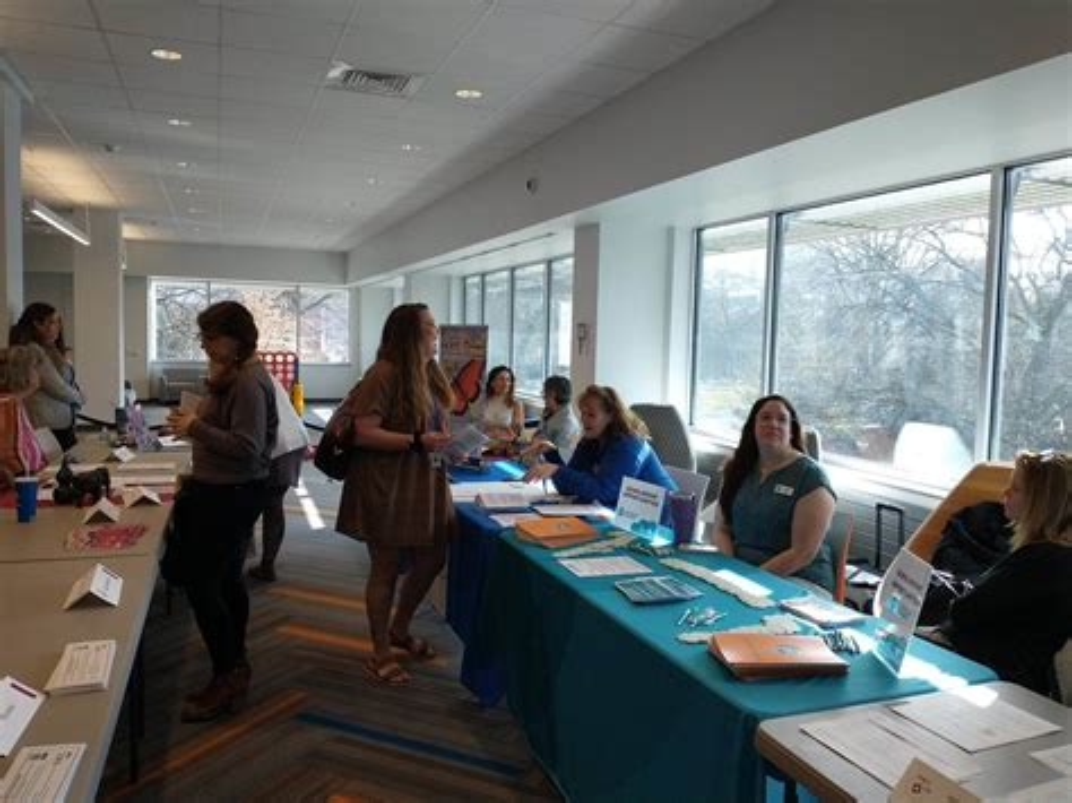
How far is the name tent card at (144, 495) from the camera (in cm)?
301.2
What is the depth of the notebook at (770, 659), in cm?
169.3
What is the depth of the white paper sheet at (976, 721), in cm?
148.8
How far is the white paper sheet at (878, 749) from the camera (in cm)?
139.3
